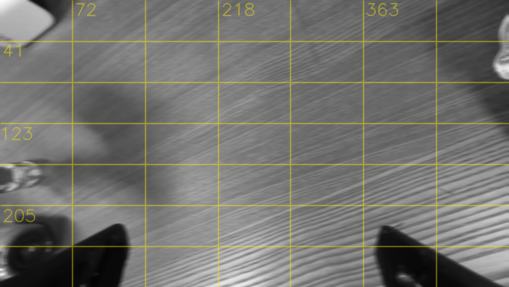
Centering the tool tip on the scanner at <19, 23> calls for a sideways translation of 0.294 metres left.
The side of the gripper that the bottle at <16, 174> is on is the left.
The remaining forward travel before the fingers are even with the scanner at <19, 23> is 0.282 metres.
